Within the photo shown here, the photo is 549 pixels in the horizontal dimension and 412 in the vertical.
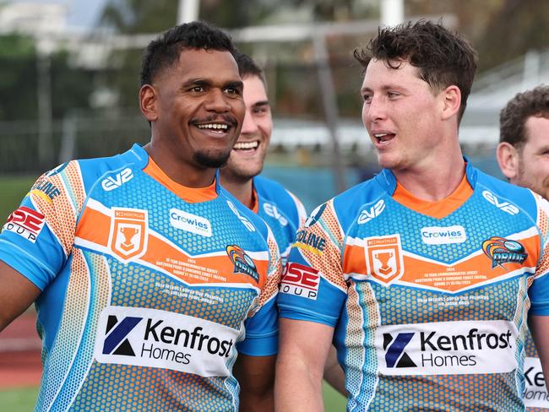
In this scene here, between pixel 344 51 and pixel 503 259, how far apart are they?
166 ft

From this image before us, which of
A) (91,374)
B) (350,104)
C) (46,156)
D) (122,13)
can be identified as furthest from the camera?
(122,13)

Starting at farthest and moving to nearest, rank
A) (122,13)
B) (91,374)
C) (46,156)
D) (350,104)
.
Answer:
(122,13) > (350,104) > (46,156) > (91,374)

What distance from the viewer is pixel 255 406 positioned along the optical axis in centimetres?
766

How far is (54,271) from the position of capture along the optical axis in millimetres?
6566

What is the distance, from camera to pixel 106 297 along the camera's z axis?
664cm

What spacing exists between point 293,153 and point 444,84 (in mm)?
29316

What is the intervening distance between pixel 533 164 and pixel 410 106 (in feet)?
5.48

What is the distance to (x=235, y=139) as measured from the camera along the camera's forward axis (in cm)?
753

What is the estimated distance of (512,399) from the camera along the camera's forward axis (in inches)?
282

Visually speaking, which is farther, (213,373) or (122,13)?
(122,13)

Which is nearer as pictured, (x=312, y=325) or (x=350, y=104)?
(x=312, y=325)

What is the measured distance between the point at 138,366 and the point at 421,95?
1693 millimetres

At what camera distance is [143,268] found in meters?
6.71

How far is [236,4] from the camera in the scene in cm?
7450

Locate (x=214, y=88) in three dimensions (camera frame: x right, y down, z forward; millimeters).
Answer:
(-248, -484, 7281)

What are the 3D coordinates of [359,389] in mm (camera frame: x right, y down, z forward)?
(342, 740, 7141)

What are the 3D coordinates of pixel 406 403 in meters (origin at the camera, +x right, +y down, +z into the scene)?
(0.52, 0.77, 6.91)

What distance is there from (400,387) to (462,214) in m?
0.84

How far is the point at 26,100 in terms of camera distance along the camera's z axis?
261ft

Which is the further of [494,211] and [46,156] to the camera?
[46,156]

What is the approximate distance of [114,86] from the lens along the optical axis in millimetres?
73375

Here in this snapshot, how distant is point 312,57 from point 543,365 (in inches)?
1968
